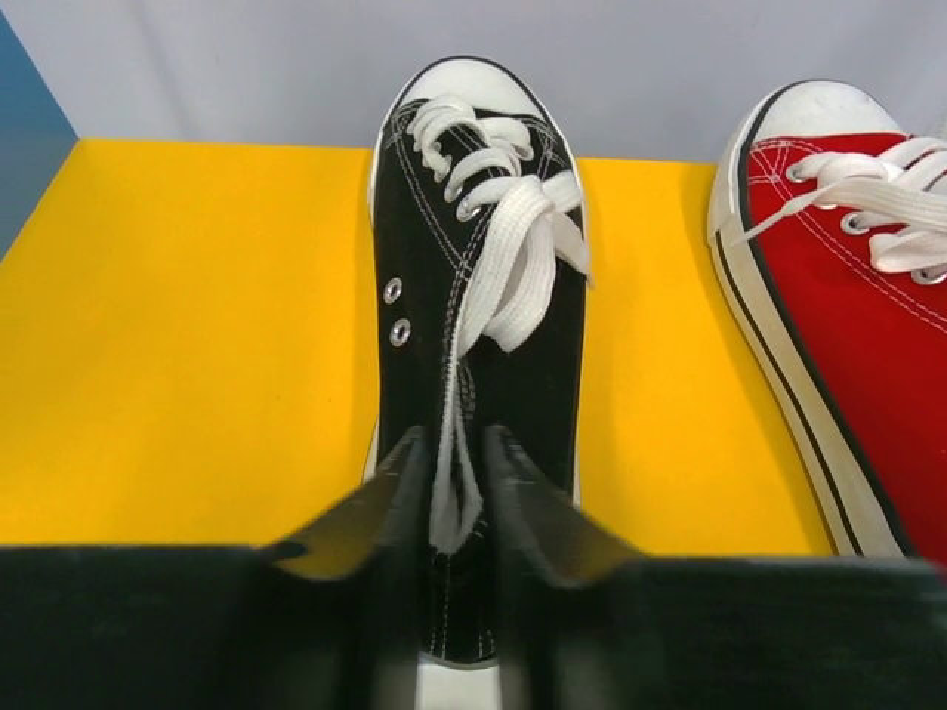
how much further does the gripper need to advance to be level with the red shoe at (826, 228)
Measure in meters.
Roughly 0.097 m ahead of the tips.
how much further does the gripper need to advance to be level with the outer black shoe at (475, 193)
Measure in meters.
Roughly 0.068 m ahead of the tips.
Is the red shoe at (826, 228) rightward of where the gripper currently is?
Yes.
